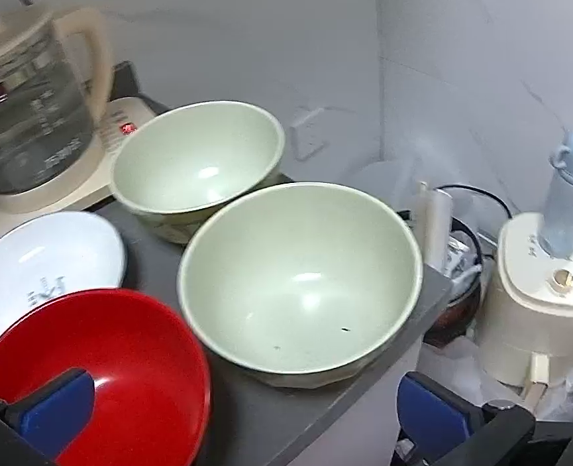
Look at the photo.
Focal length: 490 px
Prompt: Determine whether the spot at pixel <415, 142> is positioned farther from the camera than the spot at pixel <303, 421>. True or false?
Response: true

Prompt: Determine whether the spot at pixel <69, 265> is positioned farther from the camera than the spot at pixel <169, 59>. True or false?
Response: false

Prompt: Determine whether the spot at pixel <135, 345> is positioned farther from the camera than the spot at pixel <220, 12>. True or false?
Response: false

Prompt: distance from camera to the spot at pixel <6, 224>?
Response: 44.3 centimetres

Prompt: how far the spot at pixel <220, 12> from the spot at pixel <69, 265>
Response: 47.7 centimetres

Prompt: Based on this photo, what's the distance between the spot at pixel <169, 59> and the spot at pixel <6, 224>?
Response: 35.7 centimetres

